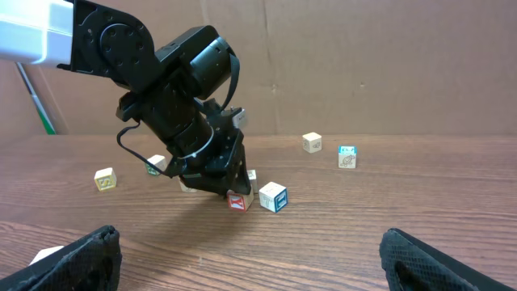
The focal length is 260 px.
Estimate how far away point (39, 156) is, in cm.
73.0
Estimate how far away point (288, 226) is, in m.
0.361
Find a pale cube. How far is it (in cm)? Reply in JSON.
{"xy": [273, 191], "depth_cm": 39.0}
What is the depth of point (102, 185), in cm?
50.9
